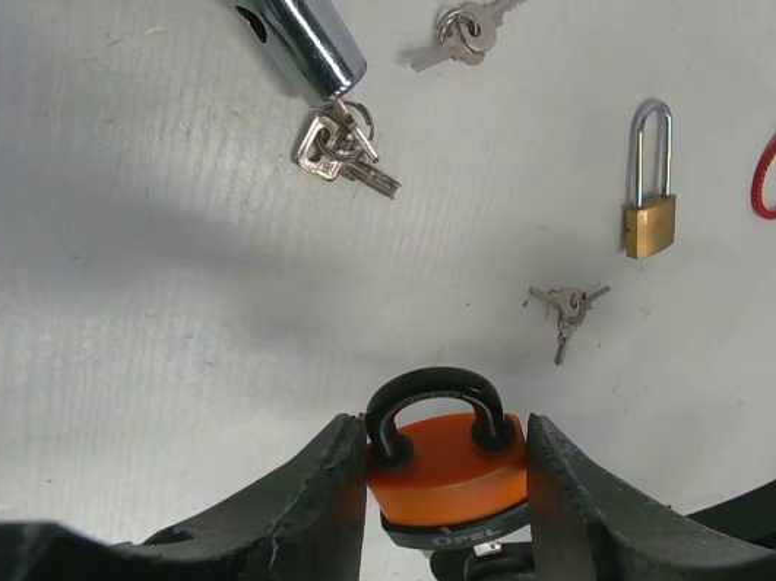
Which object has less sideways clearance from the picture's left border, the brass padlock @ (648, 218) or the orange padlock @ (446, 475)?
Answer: the orange padlock
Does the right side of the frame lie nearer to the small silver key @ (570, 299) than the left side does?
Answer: yes
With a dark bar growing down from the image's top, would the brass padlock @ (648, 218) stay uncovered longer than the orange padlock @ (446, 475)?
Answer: no
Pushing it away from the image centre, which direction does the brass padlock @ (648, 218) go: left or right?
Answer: right
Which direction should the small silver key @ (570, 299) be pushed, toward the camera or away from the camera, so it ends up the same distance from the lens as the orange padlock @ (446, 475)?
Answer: toward the camera
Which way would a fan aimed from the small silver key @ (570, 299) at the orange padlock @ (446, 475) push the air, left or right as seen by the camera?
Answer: left
